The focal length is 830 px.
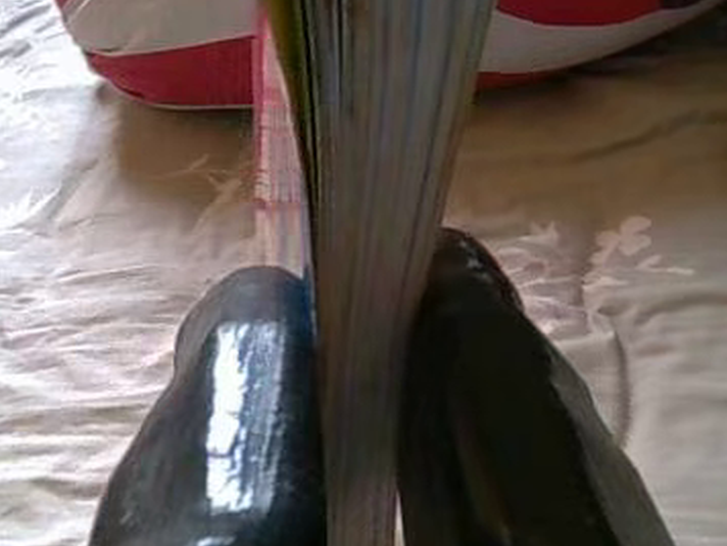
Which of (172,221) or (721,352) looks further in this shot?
(172,221)

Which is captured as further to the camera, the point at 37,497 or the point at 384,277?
the point at 37,497

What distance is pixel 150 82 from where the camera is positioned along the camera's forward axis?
0.727m

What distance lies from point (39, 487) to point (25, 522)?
0.025 m

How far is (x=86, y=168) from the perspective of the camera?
75.9cm

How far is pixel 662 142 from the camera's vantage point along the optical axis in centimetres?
61.8

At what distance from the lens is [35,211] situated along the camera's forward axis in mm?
729

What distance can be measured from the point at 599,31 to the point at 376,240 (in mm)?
598

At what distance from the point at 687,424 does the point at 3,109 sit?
0.746 metres

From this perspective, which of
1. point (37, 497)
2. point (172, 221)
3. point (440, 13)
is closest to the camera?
point (440, 13)

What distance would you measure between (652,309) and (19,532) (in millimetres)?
417

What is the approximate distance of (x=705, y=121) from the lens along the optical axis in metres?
0.617

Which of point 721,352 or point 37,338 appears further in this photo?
point 37,338

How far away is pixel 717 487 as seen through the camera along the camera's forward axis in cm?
42.2

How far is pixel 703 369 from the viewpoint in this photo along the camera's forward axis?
1.571ft

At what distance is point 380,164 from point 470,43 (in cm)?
1.2

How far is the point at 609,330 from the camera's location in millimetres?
516

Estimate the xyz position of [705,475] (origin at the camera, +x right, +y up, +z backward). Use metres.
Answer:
(0.179, -0.107, -0.429)

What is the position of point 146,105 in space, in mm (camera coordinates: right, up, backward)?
(-219, 166, -817)

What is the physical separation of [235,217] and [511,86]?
0.824ft

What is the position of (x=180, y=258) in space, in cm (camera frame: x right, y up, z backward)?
(-14.6, 1.1, -64.4)

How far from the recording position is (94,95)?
85.0cm

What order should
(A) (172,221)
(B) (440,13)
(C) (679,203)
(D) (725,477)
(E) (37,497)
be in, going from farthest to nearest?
(A) (172,221) > (C) (679,203) > (E) (37,497) > (D) (725,477) > (B) (440,13)
